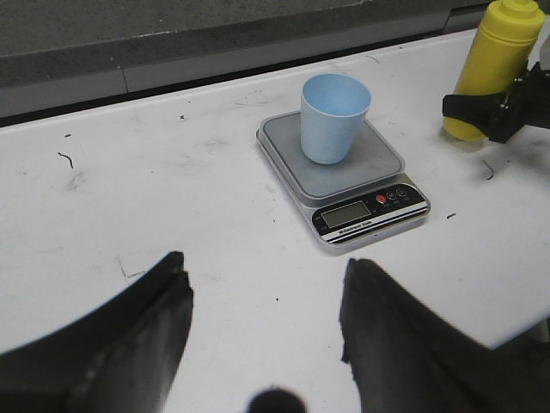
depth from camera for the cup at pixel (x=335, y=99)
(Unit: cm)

The camera sees the cup at pixel (x=335, y=99) at a depth of 48.3 cm.

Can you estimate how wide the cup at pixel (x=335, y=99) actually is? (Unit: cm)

A grasp on the cup at pixel (x=335, y=99) requires a jaw opening of about 6.6 cm.

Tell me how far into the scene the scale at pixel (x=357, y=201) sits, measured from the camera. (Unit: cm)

In this image, the depth of the scale at pixel (x=357, y=201) is roughly 48.1 cm.

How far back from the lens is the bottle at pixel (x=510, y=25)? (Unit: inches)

In this image, the depth of the bottle at pixel (x=510, y=25) is roughly 17.8 in.

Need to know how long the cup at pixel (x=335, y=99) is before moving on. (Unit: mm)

The overall length of the cup at pixel (x=335, y=99) works out to 99 mm.

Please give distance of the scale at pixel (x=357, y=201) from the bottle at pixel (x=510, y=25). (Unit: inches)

The actual distance between the scale at pixel (x=357, y=201) and the bottle at pixel (x=510, y=25) is close to 9.7 in.

